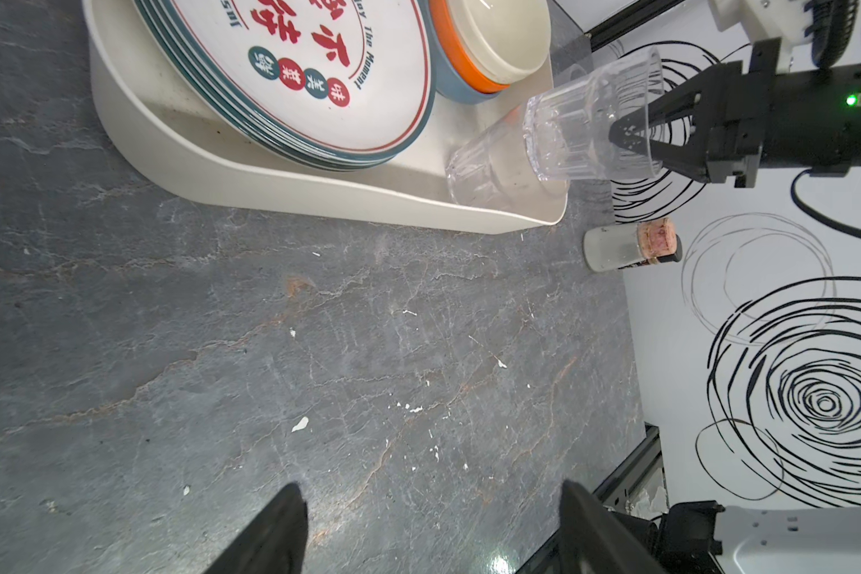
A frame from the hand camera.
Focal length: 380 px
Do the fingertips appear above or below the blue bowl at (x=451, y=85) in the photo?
below

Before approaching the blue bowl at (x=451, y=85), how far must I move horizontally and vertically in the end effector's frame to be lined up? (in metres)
0.020 m right / 0.086 m up

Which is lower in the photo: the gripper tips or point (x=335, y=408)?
the gripper tips

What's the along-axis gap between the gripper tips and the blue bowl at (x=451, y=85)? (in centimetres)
31.6 cm

